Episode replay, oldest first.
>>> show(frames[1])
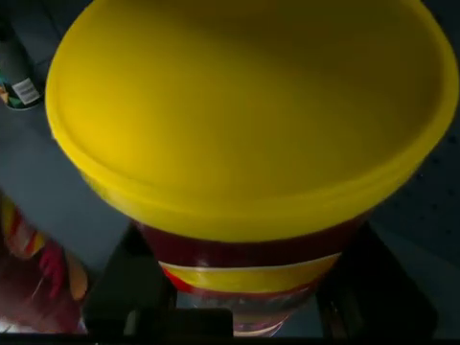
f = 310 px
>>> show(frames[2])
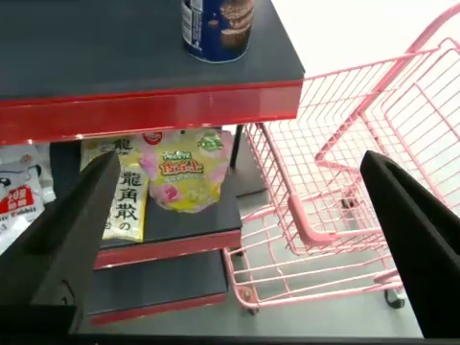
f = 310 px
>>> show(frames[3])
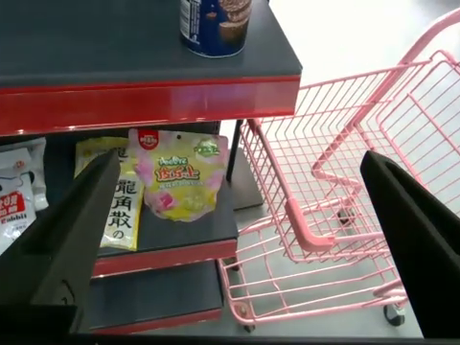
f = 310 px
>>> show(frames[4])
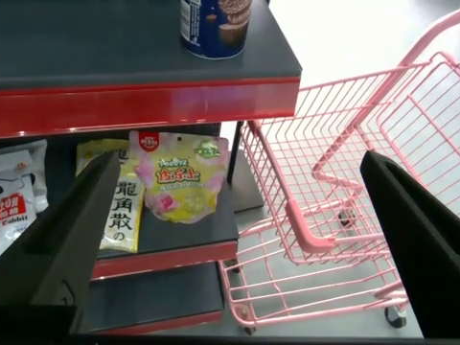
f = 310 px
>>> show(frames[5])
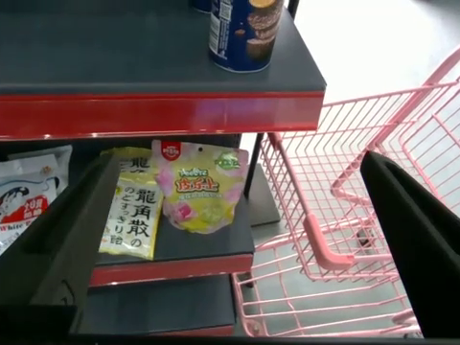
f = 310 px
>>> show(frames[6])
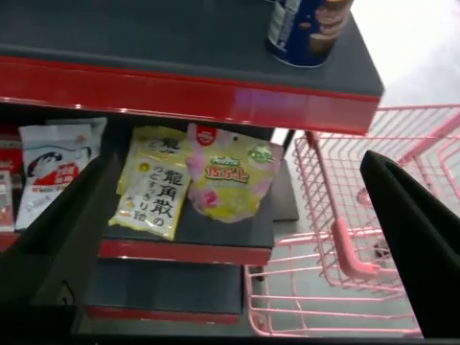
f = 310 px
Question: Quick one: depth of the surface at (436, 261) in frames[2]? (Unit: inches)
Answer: The camera is 3.3 in from the surface at (436, 261) in frames[2].

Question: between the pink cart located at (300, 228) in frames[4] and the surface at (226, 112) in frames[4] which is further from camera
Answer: The more distant is the pink cart located at (300, 228) in frames[4].

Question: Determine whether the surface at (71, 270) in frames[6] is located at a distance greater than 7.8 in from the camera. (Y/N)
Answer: N

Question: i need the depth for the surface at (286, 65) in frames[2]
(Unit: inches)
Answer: The camera is 11.9 in from the surface at (286, 65) in frames[2].

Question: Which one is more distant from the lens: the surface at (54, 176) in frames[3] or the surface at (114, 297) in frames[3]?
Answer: The surface at (114, 297) in frames[3] is further away.

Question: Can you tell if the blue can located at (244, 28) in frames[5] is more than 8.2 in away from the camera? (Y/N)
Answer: Y

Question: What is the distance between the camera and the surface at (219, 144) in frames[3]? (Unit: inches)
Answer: Roughly 21.0 in.

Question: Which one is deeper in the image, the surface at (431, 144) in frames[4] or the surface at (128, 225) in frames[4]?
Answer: That would be the surface at (431, 144) in frames[4].

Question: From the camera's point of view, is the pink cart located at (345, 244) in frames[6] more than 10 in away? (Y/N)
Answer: Y

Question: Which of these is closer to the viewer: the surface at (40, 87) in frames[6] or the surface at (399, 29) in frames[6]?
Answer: The surface at (40, 87) in frames[6] is in front.

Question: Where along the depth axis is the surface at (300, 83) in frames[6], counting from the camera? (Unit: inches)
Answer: It's roughly 11.3 in from the lens.

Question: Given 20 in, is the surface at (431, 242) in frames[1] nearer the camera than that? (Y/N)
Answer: Y

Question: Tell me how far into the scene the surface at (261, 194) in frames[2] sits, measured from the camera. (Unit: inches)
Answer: Approximately 51.5 in.

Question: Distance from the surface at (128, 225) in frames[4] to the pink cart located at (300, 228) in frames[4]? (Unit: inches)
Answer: 13.4 in or so.

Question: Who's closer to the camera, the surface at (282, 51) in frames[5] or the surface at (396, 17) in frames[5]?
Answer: That would be the surface at (282, 51) in frames[5].

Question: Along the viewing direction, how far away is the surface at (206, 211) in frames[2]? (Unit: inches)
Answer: 26.2 in.

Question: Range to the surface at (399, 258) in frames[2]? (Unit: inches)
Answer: Roughly 4.0 in.

